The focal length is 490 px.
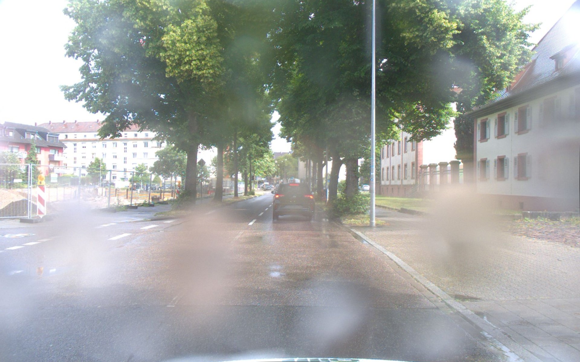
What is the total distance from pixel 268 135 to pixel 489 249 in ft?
146

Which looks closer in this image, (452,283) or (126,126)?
(452,283)

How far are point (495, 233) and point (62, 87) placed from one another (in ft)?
76.9

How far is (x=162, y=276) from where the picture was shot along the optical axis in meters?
7.88

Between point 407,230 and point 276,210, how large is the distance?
6.24m

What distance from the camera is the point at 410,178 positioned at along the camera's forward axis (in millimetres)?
60911

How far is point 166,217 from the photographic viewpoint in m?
21.0

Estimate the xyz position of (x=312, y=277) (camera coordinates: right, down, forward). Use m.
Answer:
(0.27, 1.47, 7.62)

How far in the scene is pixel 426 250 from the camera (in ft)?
34.9

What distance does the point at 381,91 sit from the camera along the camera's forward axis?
21064mm

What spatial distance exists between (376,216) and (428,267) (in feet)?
40.7

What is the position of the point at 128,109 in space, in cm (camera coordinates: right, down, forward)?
(-951, -376, 2783)

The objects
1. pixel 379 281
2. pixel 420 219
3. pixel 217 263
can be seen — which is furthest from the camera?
pixel 420 219

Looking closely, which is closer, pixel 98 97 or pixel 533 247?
pixel 533 247

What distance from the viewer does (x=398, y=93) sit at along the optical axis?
2161cm

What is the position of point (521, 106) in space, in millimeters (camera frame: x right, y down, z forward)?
(14948, -4521, 32131)

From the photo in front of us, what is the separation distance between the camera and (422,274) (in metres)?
8.01

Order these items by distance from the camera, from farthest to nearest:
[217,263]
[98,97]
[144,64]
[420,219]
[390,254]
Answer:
1. [98,97]
2. [144,64]
3. [420,219]
4. [390,254]
5. [217,263]

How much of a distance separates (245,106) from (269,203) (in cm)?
1688

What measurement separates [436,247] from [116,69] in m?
17.9

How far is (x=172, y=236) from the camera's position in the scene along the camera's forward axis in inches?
552

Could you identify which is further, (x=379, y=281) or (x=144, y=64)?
(x=144, y=64)

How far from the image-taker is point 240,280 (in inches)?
286
